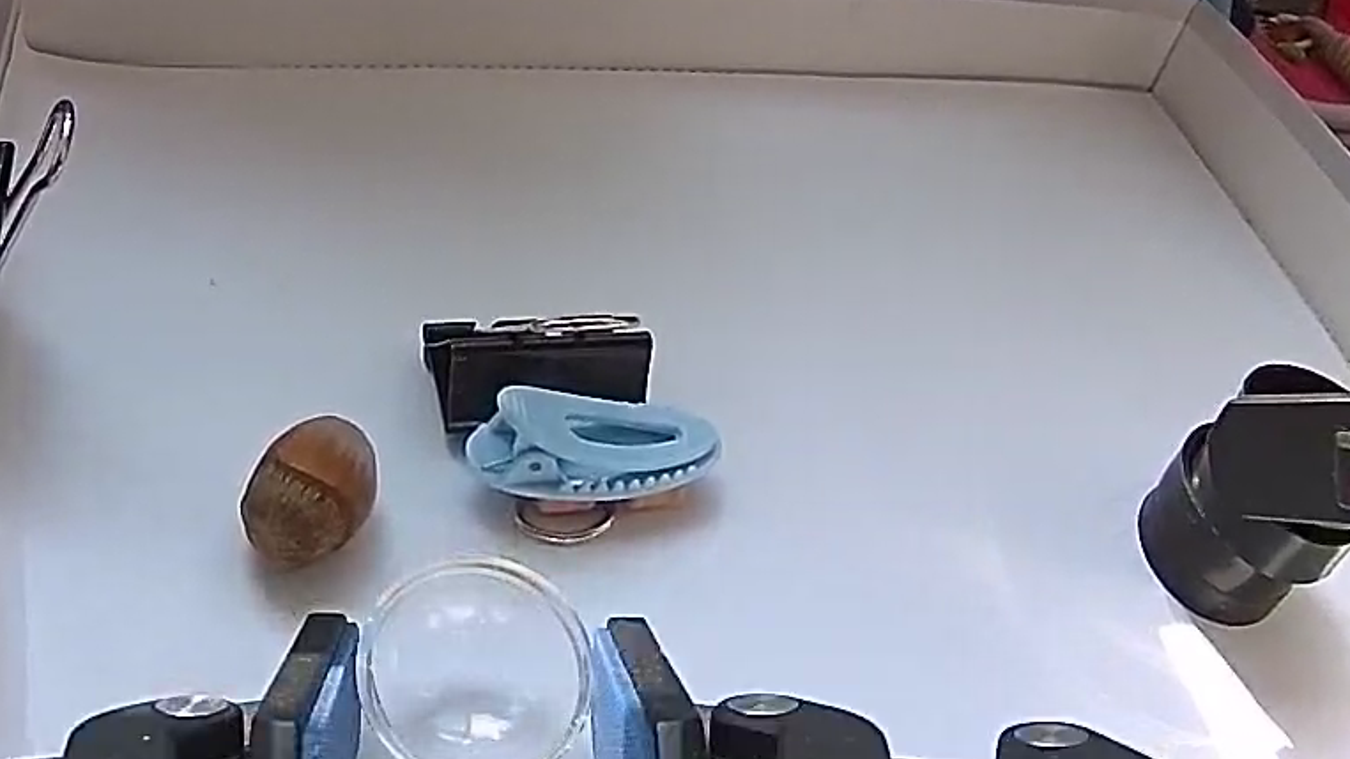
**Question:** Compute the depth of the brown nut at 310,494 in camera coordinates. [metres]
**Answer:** ~0.18 m

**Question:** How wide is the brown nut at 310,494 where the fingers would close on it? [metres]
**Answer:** ~0.02 m

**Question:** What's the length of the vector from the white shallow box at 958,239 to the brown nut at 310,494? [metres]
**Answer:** ~0.16 m

